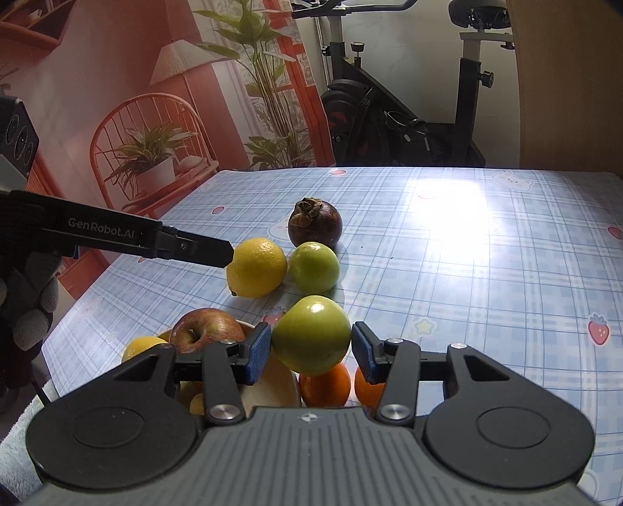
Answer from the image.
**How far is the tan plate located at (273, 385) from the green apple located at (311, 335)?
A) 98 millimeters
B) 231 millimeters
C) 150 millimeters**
A

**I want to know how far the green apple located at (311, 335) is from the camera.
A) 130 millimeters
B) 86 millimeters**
A

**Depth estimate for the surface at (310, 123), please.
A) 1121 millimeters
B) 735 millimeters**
A

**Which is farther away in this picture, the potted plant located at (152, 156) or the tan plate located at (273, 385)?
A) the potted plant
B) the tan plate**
A

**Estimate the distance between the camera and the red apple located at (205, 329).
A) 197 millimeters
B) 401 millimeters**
A

